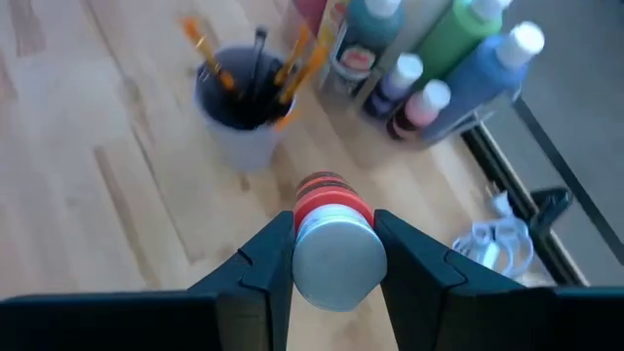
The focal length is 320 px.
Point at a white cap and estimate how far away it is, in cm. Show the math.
Position in the image: (336, 255)
Edges: (300, 291), (367, 224)
Span in pixels = sqrt((367 - 300)**2 + (291 - 224)**2) = 95 px
True span ~ 2.6 cm
Distance = focal length * true span / span in pixels = 320 * 2.6 / 95 = 8.8 cm
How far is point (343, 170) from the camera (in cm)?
37.5
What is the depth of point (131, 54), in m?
0.366
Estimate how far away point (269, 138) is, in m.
0.257
